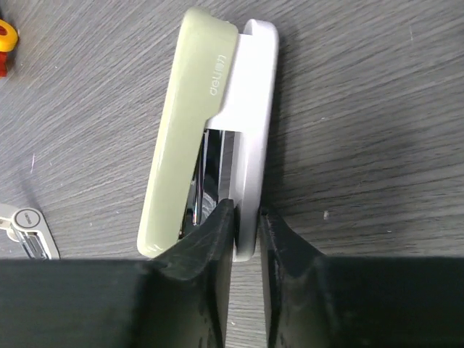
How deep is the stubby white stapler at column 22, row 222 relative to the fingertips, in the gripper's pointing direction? 7.3 centimetres.
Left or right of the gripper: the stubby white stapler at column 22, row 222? The stubby white stapler at column 22, row 222? left.
